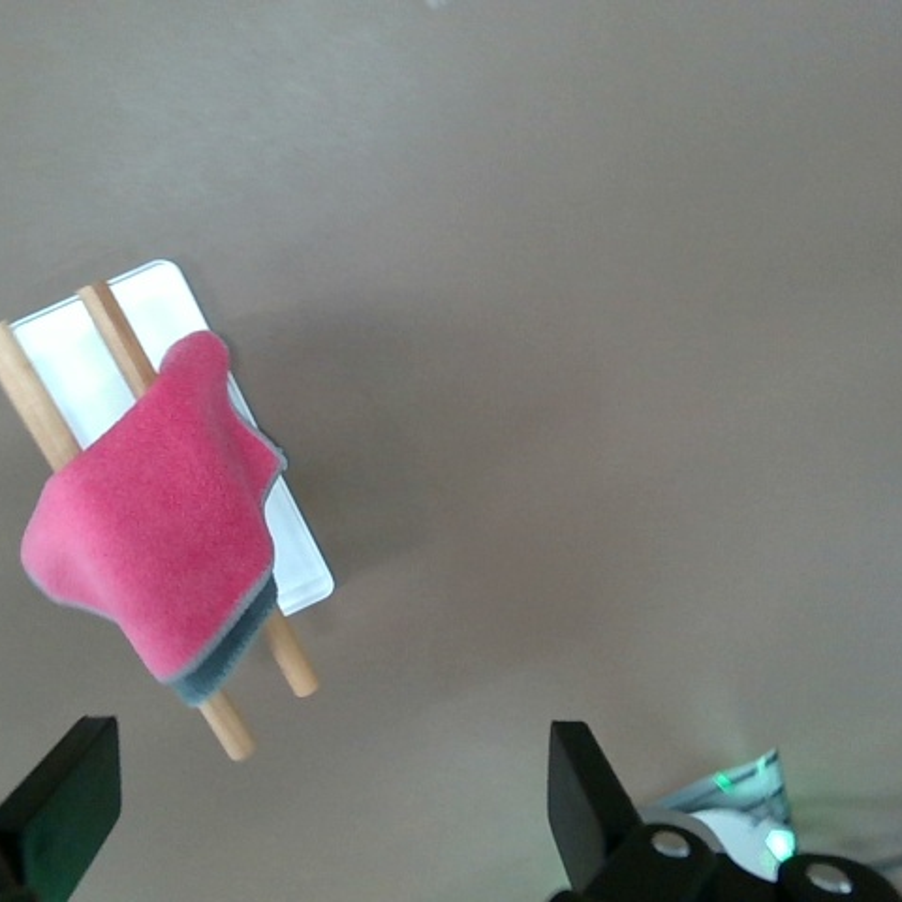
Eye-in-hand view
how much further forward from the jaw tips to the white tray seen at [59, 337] 265 millimeters.
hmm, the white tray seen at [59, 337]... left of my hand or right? Left.
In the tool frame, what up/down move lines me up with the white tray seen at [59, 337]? Up 110 millimeters.
